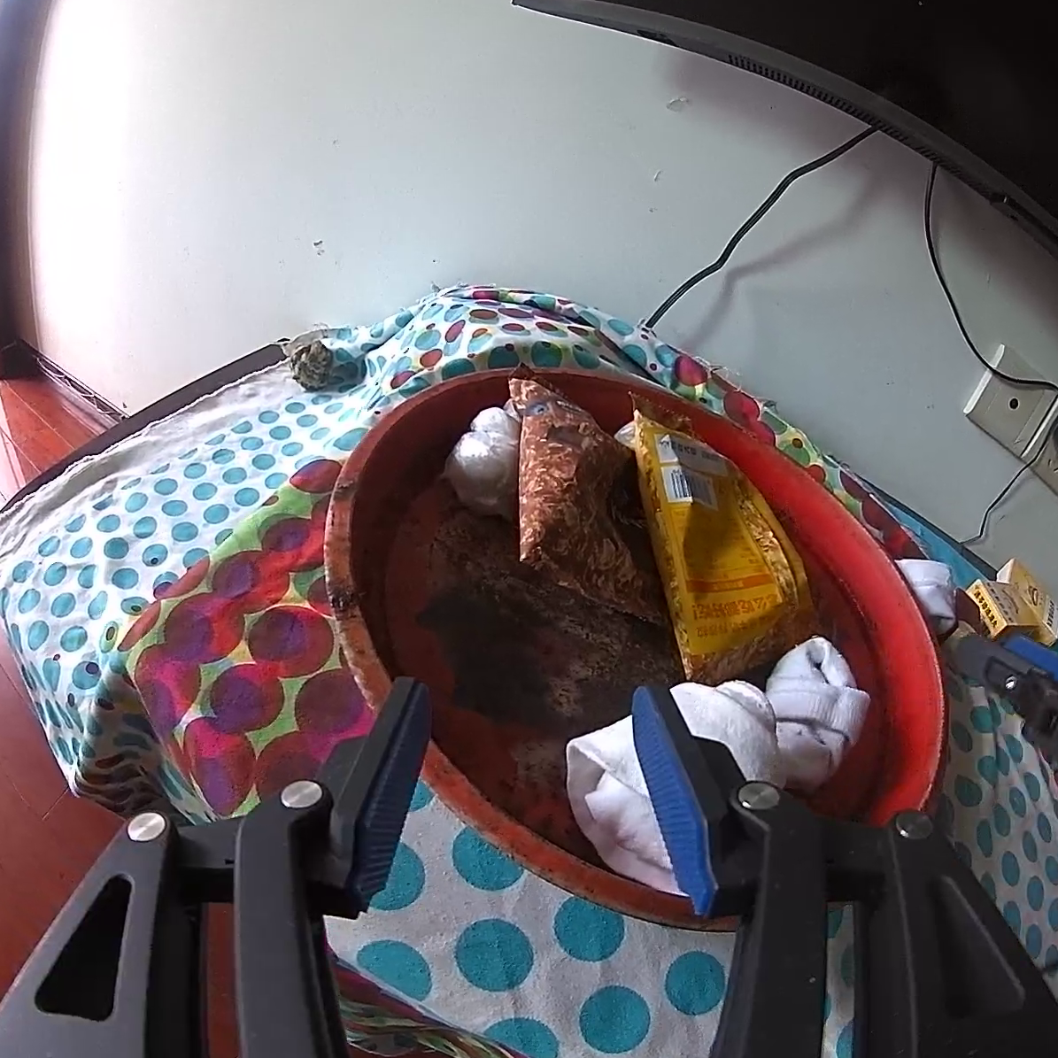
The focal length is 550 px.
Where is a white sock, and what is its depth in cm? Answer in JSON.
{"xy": [482, 468], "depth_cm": 25.5}
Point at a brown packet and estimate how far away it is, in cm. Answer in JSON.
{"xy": [566, 499], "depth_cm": 20.8}
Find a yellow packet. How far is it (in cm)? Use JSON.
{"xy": [716, 552], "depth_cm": 24.3}
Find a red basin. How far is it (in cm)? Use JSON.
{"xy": [907, 643], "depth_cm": 26.1}
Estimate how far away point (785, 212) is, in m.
0.375
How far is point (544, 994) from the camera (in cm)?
12.6
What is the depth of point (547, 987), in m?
0.128
